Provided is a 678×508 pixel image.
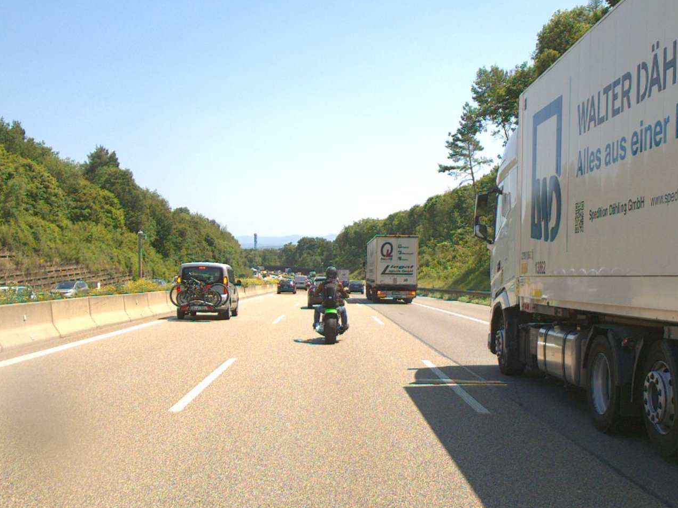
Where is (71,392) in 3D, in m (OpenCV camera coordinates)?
(-3.37, 1.66, 10.88)

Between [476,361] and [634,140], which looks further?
[476,361]

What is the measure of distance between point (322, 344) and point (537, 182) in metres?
8.28

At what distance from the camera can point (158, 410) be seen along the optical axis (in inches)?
375

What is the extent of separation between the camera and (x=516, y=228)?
44.1 feet

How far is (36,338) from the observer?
58.9 ft

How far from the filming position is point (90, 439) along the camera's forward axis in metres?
7.82

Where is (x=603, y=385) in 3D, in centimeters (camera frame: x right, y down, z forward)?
(274, 130, 891)

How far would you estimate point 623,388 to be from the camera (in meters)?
8.18

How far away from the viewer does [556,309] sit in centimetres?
1050

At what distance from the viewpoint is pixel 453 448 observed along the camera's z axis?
7541 millimetres

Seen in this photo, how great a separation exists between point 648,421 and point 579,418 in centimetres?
187

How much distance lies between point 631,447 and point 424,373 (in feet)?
19.0

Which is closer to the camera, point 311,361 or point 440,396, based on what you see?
point 440,396

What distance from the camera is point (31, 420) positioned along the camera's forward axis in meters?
8.87

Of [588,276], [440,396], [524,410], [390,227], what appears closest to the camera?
[588,276]

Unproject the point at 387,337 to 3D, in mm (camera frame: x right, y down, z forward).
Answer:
(1211, 1979, 21480)

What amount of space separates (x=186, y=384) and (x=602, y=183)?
20.4 ft

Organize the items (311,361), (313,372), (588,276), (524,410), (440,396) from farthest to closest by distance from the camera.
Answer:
(311,361)
(313,372)
(440,396)
(524,410)
(588,276)

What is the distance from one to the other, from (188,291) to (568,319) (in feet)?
60.5

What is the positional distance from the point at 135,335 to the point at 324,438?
1411 centimetres

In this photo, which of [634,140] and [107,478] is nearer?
[107,478]

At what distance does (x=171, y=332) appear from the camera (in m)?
22.2
